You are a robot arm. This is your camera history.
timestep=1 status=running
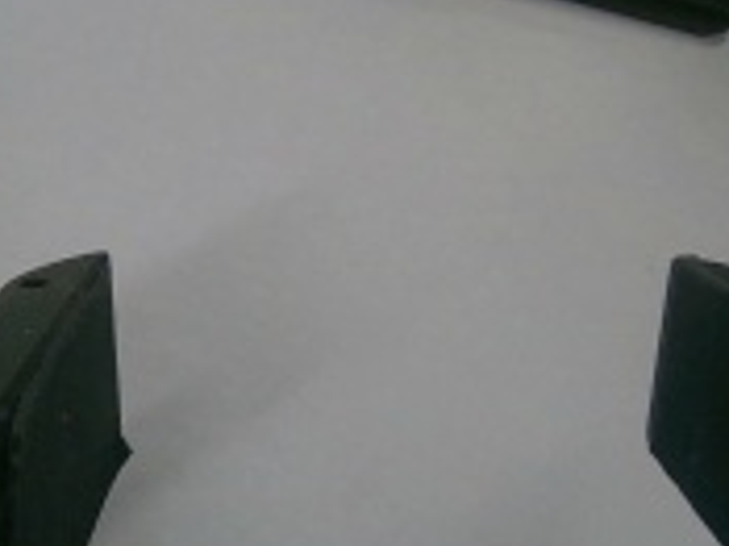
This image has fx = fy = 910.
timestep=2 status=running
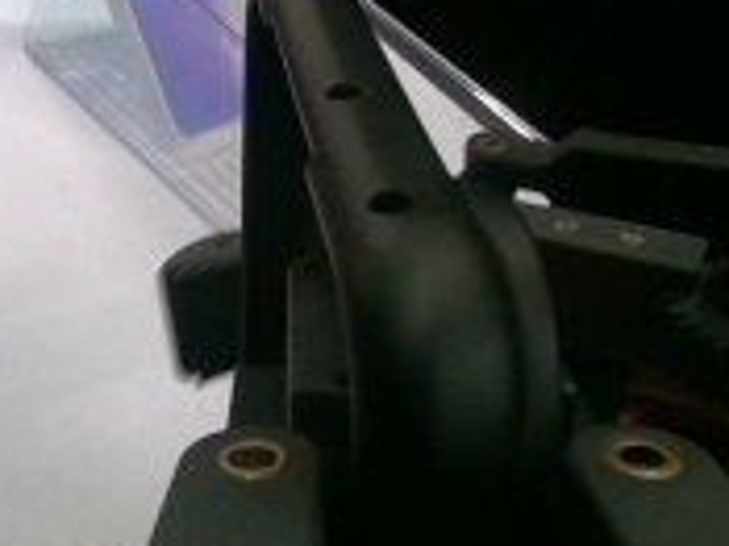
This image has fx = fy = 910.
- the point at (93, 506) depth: 24.6 centimetres
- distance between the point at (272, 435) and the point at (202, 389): 22.5 centimetres
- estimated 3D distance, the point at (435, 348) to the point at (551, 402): 1.2 centimetres
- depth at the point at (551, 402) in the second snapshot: 7.4 centimetres
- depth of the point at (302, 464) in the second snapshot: 7.4 centimetres
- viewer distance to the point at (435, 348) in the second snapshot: 7.0 centimetres
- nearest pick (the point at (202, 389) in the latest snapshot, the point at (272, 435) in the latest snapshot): the point at (272, 435) in the latest snapshot
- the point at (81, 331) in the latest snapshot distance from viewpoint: 29.1 centimetres
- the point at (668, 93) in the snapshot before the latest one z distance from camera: 24.6 centimetres
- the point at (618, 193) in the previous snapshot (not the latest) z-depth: 21.9 centimetres
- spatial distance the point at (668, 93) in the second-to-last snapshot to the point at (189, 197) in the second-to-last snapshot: 14.3 centimetres
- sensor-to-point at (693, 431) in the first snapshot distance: 10.6 centimetres
